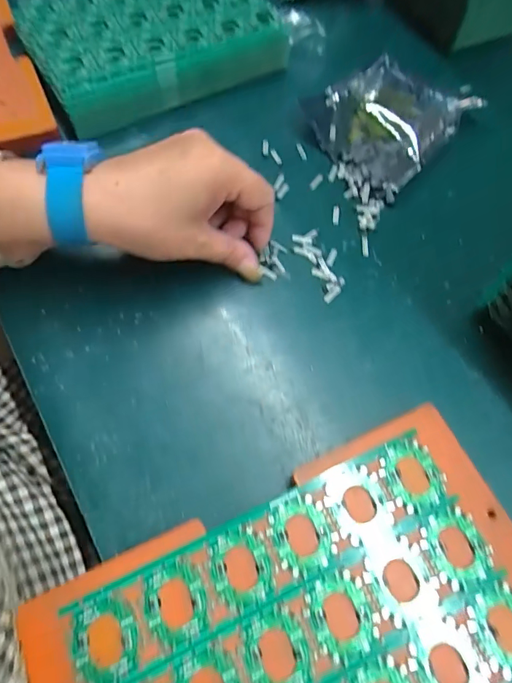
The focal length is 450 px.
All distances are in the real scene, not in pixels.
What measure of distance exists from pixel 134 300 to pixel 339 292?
5.50 inches

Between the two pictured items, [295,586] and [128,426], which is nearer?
[295,586]

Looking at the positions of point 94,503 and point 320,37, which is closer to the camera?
point 94,503

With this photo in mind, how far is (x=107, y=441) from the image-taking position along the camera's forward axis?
258 mm

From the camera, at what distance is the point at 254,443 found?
0.858ft

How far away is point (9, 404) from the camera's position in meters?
0.374

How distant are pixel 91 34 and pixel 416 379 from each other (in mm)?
381

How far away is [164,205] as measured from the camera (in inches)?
9.72

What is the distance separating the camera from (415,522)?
23.0 centimetres

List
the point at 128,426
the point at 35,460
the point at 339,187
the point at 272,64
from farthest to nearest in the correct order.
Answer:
1. the point at 272,64
2. the point at 339,187
3. the point at 35,460
4. the point at 128,426

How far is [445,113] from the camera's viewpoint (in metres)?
0.375

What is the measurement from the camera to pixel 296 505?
23.1 cm

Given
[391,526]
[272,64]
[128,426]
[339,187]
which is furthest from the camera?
[272,64]

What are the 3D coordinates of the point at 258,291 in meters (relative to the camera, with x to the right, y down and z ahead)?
(0.001, -0.035, 0.308)

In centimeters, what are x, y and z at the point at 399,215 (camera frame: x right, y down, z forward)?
(11.0, -9.6, 34.1)

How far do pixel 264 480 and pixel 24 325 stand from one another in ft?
0.583

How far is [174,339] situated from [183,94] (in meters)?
0.225

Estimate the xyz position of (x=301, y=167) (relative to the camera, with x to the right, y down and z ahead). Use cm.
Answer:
(3.7, -14.0, 36.0)

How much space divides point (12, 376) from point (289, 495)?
0.897 feet

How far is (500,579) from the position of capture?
0.220 m

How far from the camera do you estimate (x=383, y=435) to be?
0.250m

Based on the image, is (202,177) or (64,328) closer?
(202,177)

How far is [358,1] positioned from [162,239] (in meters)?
0.408
